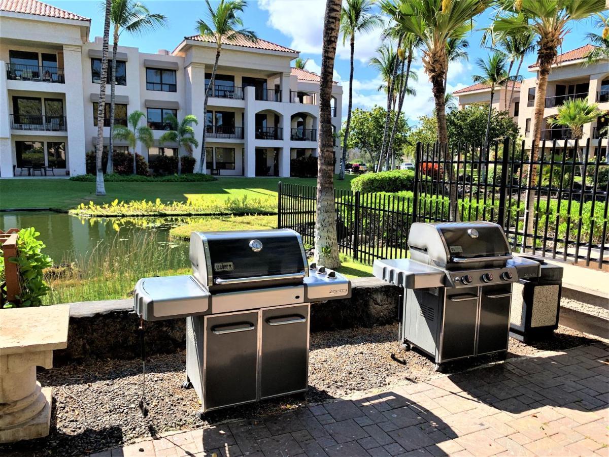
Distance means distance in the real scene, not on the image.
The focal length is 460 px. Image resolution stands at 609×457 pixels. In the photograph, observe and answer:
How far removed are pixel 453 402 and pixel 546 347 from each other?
76.2 inches

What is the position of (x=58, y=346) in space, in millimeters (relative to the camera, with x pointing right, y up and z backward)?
(-1582, -754, -2977)

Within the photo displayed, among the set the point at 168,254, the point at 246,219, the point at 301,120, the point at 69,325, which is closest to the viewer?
the point at 69,325

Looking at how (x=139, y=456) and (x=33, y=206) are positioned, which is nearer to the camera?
(x=139, y=456)

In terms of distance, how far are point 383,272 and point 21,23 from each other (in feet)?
110

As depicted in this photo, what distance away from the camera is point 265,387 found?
3723 millimetres

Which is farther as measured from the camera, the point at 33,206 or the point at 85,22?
the point at 85,22

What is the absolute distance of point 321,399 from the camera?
3.96 meters

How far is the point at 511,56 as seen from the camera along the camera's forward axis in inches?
1496

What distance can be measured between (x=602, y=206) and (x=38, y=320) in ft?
29.8

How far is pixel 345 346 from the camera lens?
16.8 feet

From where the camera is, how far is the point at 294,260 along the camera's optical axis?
365 centimetres

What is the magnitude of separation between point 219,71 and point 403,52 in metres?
20.0

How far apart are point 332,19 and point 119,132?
25.4 m

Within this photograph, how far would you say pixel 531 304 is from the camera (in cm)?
518

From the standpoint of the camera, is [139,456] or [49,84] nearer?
[139,456]

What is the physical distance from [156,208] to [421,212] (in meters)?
11.8

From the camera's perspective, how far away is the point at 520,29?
11688 millimetres

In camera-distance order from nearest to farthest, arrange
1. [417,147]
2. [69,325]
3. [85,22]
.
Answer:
1. [69,325]
2. [417,147]
3. [85,22]

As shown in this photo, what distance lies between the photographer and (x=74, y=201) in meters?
20.5

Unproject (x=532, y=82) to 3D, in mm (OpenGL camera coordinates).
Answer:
(19113, 12267, -38844)

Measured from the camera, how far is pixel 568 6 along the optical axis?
1049cm

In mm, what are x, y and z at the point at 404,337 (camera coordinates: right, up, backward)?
(1090, -1184, -5043)
